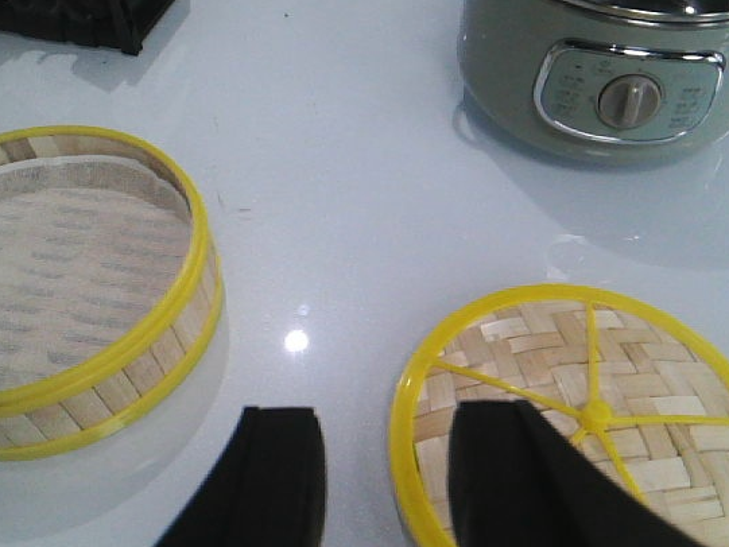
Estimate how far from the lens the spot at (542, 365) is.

0.390 meters

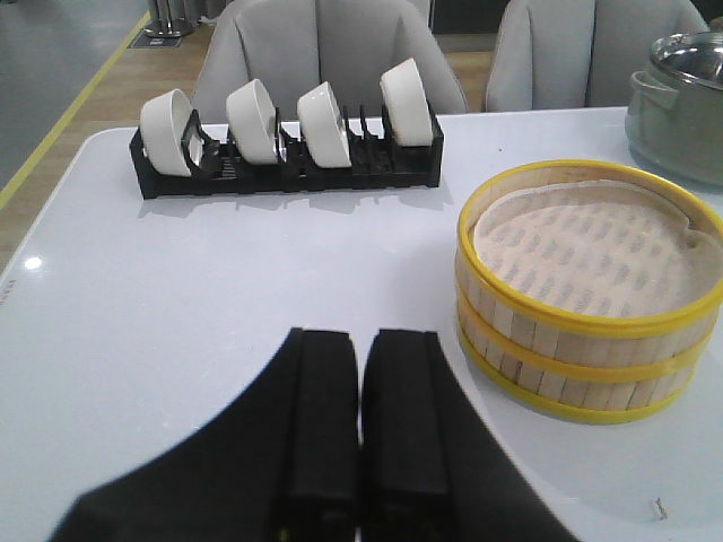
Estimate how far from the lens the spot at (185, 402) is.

0.483 meters

